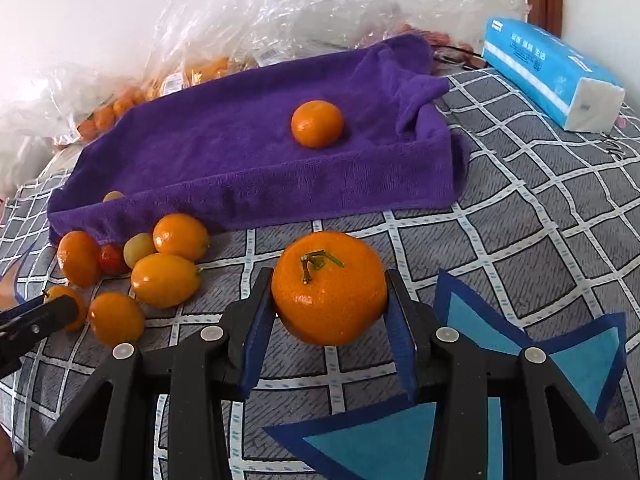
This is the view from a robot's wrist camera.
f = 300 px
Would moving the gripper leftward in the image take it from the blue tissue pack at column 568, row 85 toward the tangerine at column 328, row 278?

yes

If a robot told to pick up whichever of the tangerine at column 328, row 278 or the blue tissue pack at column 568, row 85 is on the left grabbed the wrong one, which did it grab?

the blue tissue pack

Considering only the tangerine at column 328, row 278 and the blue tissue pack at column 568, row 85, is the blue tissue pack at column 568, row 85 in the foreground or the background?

the background

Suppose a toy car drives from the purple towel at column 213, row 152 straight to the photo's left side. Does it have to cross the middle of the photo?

no

